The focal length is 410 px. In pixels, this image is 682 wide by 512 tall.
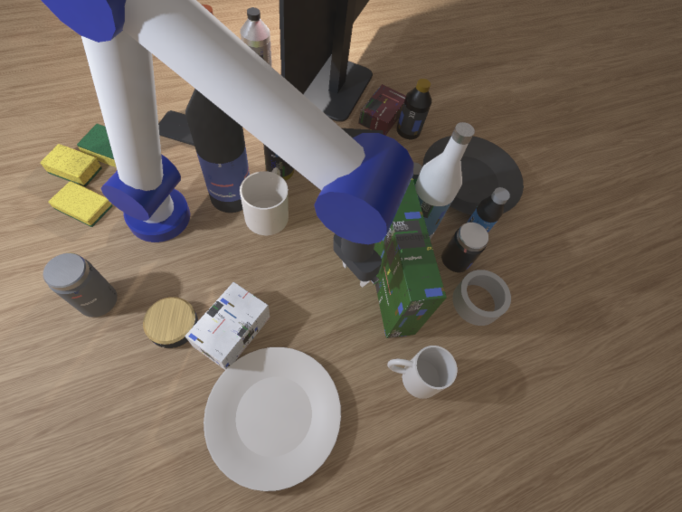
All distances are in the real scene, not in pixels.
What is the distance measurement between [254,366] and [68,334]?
1.069ft

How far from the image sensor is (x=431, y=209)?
753 millimetres

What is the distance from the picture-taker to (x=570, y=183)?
100.7 cm

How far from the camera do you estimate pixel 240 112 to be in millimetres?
425

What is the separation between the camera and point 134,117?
1.769 feet

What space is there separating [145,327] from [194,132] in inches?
13.20

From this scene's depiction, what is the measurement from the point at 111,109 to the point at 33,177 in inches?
18.80

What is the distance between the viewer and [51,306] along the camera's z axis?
741mm

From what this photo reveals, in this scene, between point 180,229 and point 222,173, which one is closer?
point 222,173

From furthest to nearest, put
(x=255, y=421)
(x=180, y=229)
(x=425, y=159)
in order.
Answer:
(x=425, y=159), (x=180, y=229), (x=255, y=421)

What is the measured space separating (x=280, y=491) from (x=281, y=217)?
476 millimetres

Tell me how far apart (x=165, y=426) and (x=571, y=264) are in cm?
85.5

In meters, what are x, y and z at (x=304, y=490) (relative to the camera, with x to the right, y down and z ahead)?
(-0.056, 0.364, 0.645)

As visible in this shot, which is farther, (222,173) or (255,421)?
(222,173)

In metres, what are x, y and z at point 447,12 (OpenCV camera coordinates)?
(0.338, -0.774, 1.297)

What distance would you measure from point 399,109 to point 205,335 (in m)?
0.691

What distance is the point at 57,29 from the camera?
1.074 m

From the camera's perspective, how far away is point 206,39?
395mm

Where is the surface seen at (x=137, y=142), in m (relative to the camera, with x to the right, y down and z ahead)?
(-0.285, -0.160, 0.587)

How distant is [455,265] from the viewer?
82.8 cm

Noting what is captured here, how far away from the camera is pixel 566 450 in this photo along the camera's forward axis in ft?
2.332

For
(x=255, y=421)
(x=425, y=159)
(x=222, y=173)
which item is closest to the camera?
(x=255, y=421)

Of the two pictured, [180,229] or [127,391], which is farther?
[180,229]
